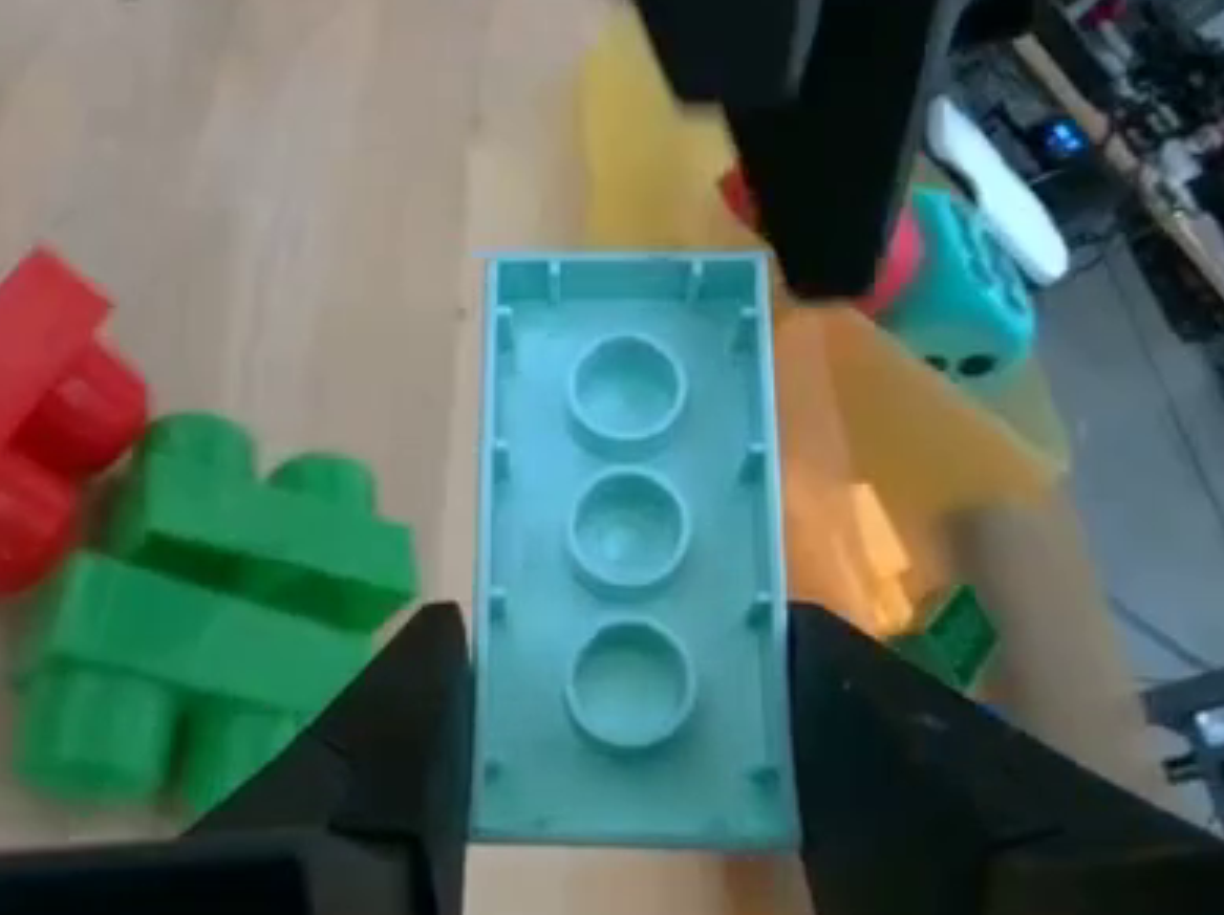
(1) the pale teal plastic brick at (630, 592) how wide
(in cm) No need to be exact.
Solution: 3 cm.
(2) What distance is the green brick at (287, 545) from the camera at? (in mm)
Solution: 213 mm.
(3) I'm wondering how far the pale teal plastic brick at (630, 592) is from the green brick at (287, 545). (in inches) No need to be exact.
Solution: 5 in.
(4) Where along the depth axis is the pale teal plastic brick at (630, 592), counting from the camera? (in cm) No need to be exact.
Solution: 10 cm.
